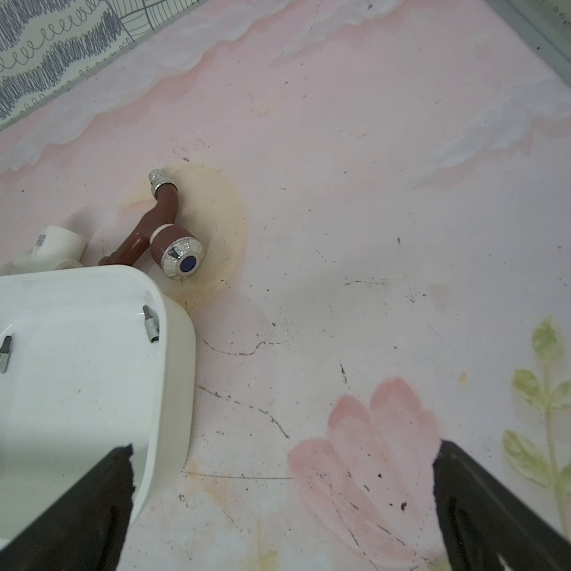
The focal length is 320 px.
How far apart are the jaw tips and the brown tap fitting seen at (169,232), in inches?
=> 8.3in.
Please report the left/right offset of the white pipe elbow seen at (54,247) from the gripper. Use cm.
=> Left by 20.9cm.
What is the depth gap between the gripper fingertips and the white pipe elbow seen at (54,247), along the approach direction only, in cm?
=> 21.0cm.
